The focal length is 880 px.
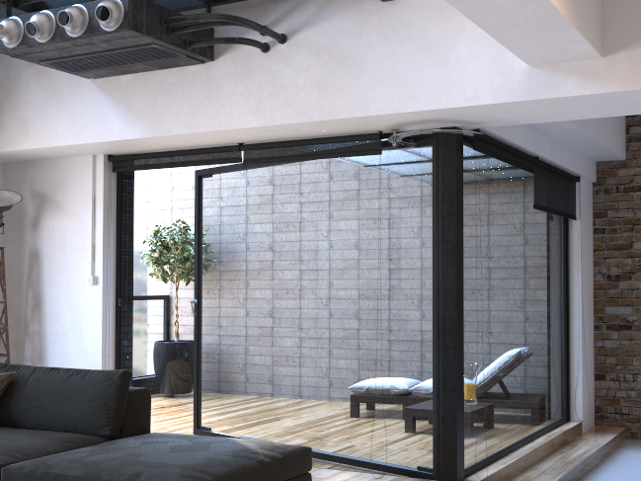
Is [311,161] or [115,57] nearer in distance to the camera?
[115,57]

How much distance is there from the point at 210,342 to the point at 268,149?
5.93 ft

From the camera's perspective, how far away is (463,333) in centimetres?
508

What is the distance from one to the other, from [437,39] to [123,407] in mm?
2516

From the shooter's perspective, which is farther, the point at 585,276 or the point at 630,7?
the point at 585,276

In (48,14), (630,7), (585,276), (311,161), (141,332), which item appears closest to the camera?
(630,7)

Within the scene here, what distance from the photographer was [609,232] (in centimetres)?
756

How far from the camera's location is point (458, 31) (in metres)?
4.51

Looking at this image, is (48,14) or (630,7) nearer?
(630,7)

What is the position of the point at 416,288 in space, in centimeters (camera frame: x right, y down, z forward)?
(58, 29, 523)

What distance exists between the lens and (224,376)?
21.6 feet

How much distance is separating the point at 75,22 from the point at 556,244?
13.5ft

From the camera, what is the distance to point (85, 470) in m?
3.74

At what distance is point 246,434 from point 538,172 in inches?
112

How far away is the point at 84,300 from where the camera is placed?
20.6 ft

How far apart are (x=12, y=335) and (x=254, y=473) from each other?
3.42 metres

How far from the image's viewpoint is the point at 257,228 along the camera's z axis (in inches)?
251

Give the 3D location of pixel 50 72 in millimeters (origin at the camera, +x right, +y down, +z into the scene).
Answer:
(-1782, -1112, 5969)

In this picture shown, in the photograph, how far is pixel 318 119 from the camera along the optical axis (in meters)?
4.91

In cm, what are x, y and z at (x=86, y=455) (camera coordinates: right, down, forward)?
(-104, 96, 397)

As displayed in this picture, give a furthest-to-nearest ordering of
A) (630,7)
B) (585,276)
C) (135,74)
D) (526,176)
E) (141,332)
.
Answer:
(141,332) → (585,276) → (526,176) → (135,74) → (630,7)

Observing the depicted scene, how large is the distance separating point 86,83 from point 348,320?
2.28 meters

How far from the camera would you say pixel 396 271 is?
5.36 metres
